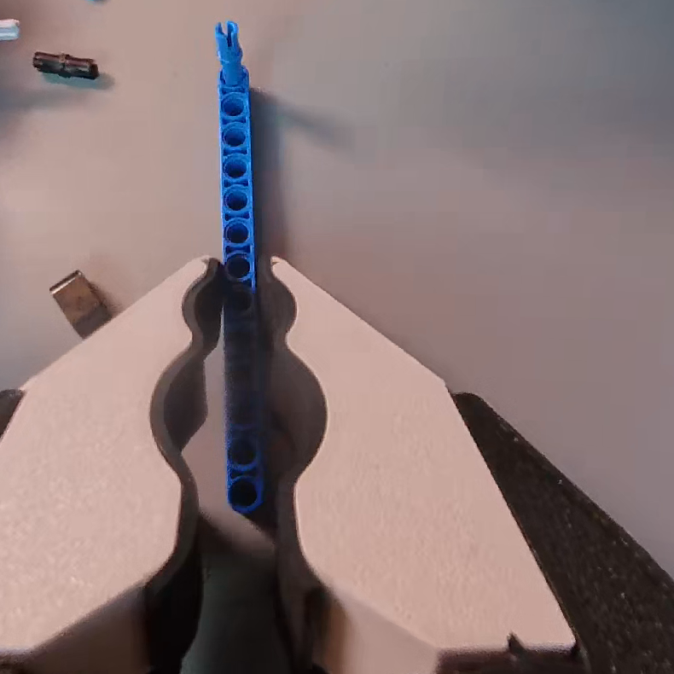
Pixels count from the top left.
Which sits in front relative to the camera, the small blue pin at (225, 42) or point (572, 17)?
The small blue pin at (225, 42).
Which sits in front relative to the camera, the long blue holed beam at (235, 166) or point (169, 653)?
Point (169, 653).
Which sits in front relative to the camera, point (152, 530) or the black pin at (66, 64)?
Point (152, 530).
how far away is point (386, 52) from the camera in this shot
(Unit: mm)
170 mm.
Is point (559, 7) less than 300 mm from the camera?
Yes.
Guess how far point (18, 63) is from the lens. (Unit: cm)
17.0 cm.
